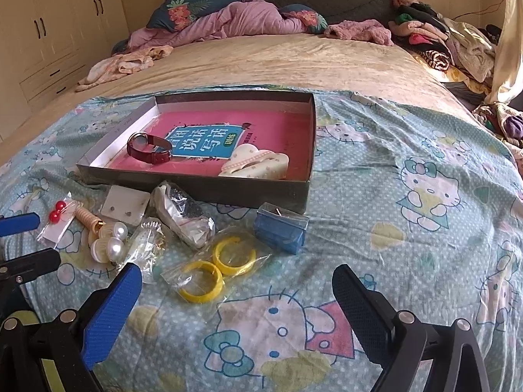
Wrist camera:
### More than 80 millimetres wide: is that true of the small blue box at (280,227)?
no

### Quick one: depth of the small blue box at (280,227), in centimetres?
18.7 centimetres from the camera.

